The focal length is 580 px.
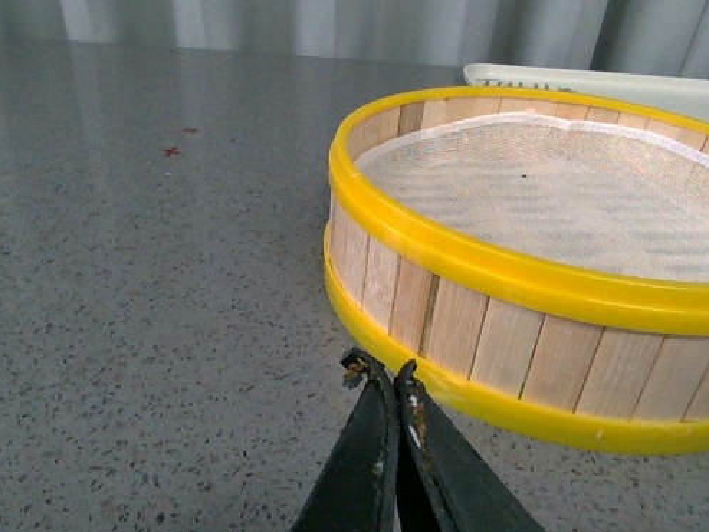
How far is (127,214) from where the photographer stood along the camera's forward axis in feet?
1.041

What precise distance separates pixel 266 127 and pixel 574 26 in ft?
1.365

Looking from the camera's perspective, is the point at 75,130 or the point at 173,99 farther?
the point at 173,99

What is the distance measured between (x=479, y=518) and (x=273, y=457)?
12.7cm

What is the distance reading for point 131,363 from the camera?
0.705ft

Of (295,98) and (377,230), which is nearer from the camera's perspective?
(377,230)

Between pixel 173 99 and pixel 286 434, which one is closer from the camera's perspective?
pixel 286 434

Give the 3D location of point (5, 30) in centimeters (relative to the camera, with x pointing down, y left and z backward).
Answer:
(-29.5, 43.7, -69.7)

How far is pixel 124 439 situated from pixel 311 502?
0.139 metres

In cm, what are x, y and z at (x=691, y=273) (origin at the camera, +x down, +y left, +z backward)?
(0.3, -14.4, -25.1)

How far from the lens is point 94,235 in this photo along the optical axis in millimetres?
296

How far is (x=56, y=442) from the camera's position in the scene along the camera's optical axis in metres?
0.181

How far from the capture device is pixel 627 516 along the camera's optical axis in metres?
0.176

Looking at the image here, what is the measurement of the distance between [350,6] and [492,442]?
1.990ft

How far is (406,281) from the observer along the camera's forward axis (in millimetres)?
202

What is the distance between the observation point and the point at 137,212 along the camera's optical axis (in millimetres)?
322

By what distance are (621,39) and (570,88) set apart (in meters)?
0.129

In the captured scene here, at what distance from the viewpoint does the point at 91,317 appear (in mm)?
237

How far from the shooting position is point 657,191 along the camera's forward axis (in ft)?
1.052

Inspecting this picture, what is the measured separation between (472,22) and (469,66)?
59 mm

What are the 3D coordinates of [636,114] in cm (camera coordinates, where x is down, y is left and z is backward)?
(-8.7, -16.1, -33.5)

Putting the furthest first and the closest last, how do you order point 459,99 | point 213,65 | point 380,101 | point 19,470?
point 213,65 > point 459,99 > point 380,101 > point 19,470

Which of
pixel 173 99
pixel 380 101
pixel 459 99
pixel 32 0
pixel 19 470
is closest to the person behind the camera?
pixel 19 470
